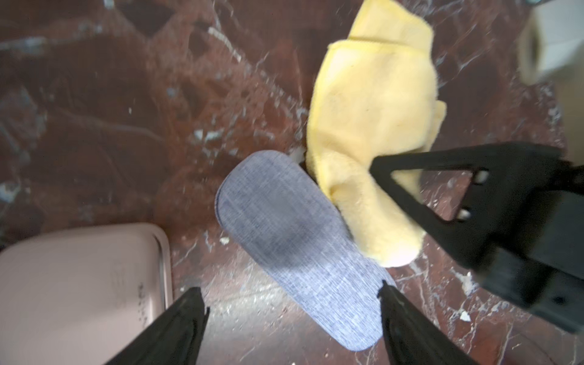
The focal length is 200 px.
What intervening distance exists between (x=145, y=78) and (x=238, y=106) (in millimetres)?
61

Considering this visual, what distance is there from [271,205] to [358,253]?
0.217 ft

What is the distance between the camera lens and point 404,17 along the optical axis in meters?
0.137

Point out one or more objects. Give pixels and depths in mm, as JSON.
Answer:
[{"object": "yellow cloth", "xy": [373, 110], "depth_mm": 147}, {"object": "pink case", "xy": [79, 284], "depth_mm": 105}, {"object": "grey-blue fabric eyeglass case", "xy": [290, 236], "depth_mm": 134}]

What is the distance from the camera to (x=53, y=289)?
0.102m

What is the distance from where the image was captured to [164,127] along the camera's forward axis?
0.140 m

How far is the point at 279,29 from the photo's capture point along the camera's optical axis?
15.8cm

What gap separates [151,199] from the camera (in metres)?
0.139

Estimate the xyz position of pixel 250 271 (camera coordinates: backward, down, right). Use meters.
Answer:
(-0.158, 0.065, -0.031)

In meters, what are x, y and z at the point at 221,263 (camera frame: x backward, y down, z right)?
(-0.152, 0.057, -0.052)

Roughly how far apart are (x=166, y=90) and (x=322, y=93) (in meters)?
0.109

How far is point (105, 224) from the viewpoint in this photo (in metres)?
0.132

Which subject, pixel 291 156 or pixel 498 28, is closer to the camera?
pixel 291 156

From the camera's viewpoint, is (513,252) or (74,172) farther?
(74,172)

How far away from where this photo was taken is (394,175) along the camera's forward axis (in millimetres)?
147

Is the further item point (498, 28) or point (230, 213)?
point (498, 28)

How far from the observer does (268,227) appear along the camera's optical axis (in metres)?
0.133

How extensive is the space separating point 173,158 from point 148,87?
4.6 cm
